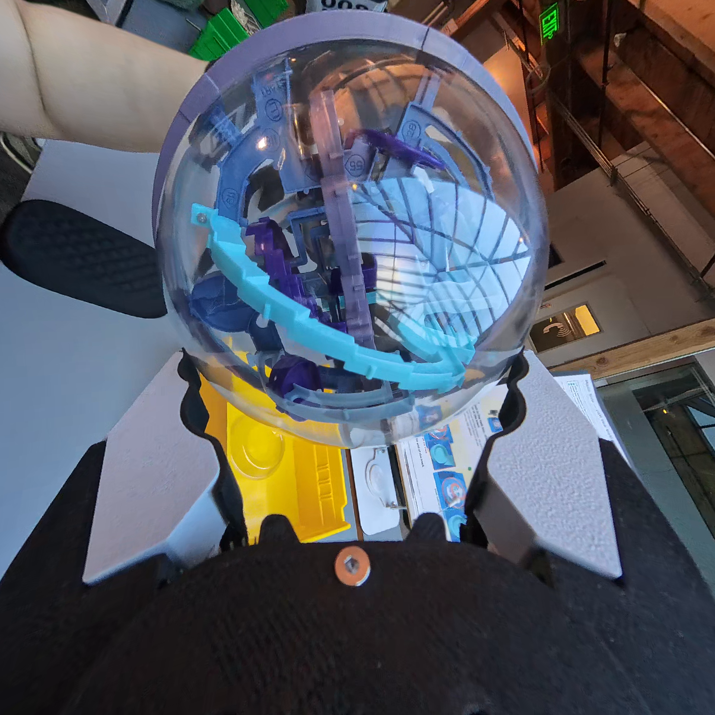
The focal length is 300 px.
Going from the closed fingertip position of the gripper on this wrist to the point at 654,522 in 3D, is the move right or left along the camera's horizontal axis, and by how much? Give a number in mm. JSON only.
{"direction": "right", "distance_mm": 61}

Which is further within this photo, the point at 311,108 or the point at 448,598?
the point at 311,108

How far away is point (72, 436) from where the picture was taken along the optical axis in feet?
1.077

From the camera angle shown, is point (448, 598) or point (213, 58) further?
point (213, 58)

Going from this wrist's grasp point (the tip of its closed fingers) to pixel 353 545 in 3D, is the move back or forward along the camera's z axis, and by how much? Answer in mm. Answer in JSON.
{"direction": "back", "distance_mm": 100}

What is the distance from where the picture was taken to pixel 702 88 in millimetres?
2963

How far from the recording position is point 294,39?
0.292 feet

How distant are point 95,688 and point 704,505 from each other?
4965 millimetres

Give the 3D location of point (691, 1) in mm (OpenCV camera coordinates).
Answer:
(2838, -3028, 2550)

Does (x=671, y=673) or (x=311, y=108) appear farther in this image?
(x=311, y=108)

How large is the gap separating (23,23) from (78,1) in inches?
33.23

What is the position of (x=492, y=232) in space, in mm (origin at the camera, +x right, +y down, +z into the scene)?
(44, -40, 97)

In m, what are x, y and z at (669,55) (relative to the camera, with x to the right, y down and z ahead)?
(3.285, -3.180, 3.156)

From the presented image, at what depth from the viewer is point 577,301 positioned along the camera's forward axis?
415.6 cm

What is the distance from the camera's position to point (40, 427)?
12.24 inches

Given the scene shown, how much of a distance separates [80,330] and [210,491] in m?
0.438

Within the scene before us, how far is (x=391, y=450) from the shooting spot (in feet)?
2.848

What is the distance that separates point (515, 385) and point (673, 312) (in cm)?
504.0

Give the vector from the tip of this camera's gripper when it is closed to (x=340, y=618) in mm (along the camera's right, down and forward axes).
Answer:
(-1, 52, -109)

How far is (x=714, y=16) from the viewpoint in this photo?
7.990 feet

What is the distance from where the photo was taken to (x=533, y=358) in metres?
0.110

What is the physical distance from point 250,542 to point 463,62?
535 mm

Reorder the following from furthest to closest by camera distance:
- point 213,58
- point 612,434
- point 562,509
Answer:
1. point 213,58
2. point 612,434
3. point 562,509

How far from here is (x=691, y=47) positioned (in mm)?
2549

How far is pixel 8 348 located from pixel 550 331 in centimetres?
505.2

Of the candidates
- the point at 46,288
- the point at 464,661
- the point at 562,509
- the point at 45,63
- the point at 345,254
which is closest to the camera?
the point at 464,661

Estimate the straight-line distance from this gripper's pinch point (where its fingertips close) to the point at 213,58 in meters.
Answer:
0.859
